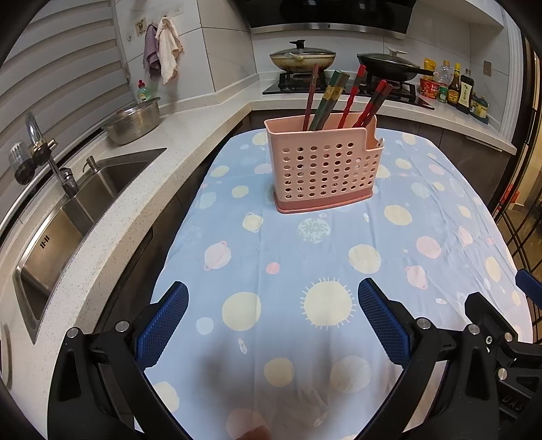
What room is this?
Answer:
It is a kitchen with a sink, a stove and a table in the middle.
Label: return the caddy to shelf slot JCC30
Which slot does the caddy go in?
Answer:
Slot JCC30
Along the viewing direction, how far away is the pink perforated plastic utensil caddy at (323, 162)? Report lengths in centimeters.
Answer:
approximately 28.5cm
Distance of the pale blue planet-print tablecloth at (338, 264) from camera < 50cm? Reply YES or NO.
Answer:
YES
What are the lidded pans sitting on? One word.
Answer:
Stove
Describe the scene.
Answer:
A cloth-covered table stands in a kitchen, with a perforated container of red and green sticks on it. Behind it are a stove with covered pans and some bottles, and a sink is on the left. Black gripper parts show along the bottom and right edges.
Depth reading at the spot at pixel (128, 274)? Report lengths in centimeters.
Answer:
approximately 28.2cm
